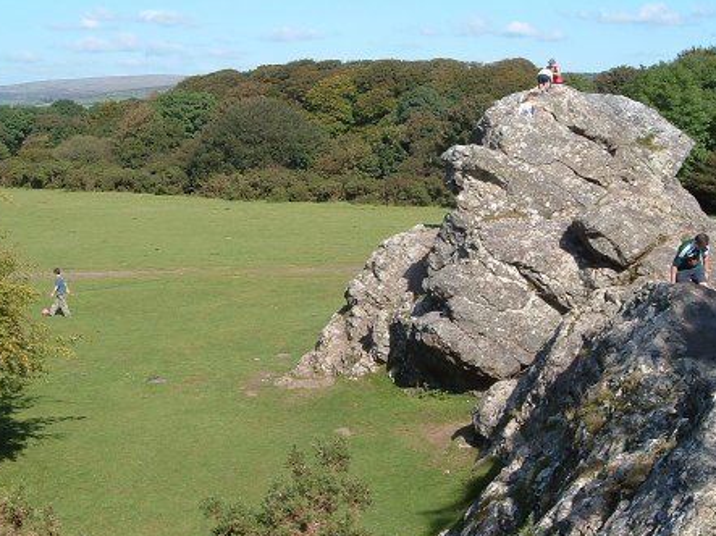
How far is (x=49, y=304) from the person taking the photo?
41.6 metres

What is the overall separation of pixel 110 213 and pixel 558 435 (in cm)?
6411

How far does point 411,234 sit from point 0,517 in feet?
69.6

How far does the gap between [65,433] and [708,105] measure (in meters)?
58.3

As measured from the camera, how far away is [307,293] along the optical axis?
4330 cm

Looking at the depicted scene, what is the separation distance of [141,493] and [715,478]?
14520 mm

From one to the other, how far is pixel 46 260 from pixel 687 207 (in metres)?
35.7

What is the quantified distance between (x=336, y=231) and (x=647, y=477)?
5182 centimetres

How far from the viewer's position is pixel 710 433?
1041 centimetres

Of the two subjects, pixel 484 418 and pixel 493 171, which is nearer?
pixel 484 418

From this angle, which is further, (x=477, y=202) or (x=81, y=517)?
(x=477, y=202)

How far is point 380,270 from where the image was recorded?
101 ft

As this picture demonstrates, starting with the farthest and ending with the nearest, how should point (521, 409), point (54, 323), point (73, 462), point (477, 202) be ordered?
point (54, 323), point (477, 202), point (73, 462), point (521, 409)

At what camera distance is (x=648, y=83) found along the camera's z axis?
77343 millimetres

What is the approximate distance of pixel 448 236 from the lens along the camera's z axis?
28.3 meters

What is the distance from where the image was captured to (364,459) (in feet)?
74.8

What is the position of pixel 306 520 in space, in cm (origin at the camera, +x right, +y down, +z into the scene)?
(-58, 284, 1137)

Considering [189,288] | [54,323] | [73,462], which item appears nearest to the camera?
[73,462]

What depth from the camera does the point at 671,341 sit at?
13.7 metres

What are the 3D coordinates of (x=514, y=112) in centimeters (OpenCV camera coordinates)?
(455, -453, 2909)

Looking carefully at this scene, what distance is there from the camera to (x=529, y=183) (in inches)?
1099

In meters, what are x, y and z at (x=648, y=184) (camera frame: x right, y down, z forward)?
(8.08, -2.31, 27.83)

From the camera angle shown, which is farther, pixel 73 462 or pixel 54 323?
pixel 54 323
